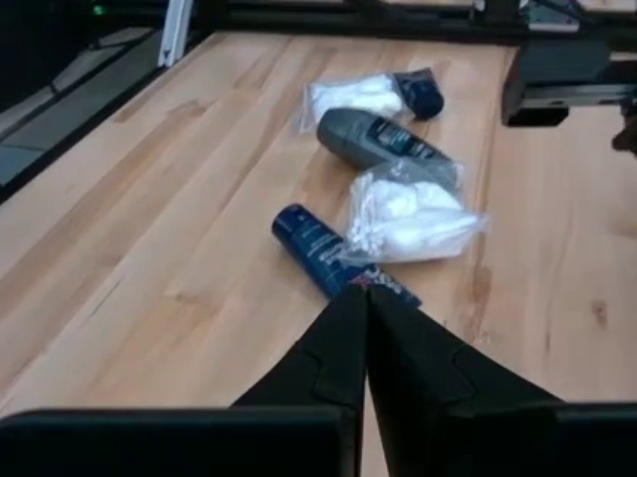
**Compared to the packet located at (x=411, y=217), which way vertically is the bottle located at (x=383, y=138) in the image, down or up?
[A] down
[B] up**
B

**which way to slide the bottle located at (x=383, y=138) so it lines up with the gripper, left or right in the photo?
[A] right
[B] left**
B

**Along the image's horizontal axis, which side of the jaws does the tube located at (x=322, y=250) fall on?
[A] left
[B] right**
A

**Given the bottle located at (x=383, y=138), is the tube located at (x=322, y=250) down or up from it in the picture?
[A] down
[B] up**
A

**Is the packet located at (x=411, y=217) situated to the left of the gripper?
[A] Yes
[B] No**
B

